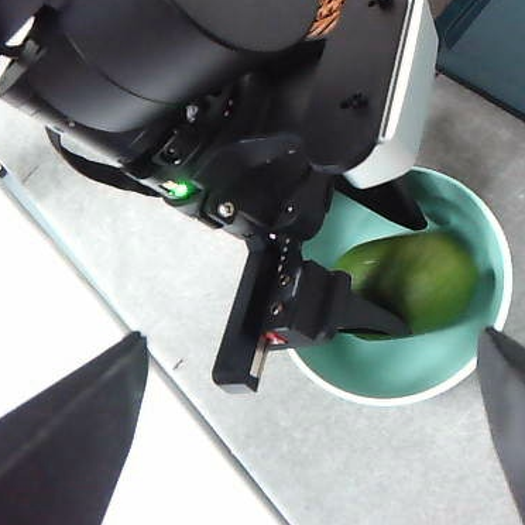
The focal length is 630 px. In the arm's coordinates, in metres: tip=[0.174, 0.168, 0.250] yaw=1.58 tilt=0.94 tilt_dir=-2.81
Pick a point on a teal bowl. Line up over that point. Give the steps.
Teal bowl: at (400, 371)
Spot straight below the gripper: (500, 470)
Error right in the picture ≈ -0.040 m
Error up in the picture ≈ 0.045 m
Picture right, in the arm's axes = (cos(yaw), sin(yaw)) = (cos(1.58), sin(1.58)) = (-0.009, 1.000)
Picture up, in the arm's axes = (-sin(yaw), cos(yaw)) = (-1.000, -0.009)
Move = error right · picture right + error up · picture up = -0.040 · (-0.009, 1.000) + 0.045 · (-1.000, -0.009) = (-0.045, -0.040) m
New position = tip + move = (0.174, 0.168) + (-0.045, -0.040) = (0.129, 0.128) m
Length of the move = √((-0.045)² + (-0.040)²) = 0.060 m
Lined up already (within 0.02 m)? 0.060 ≥ 0.02, so no
